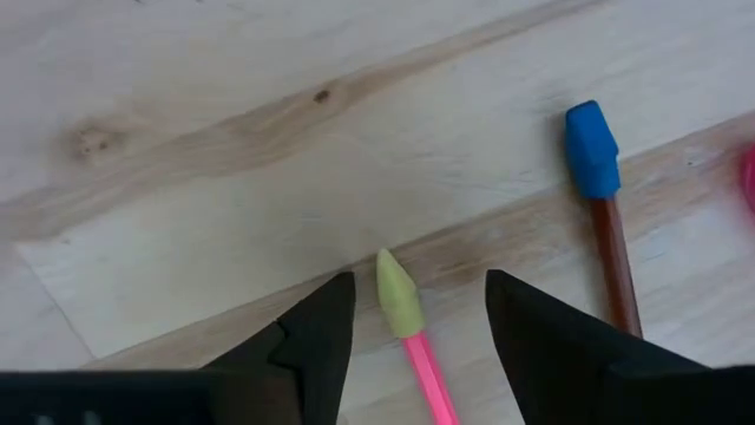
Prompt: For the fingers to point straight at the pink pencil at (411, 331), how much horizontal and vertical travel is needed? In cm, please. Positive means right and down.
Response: [-0.1, +1.3]

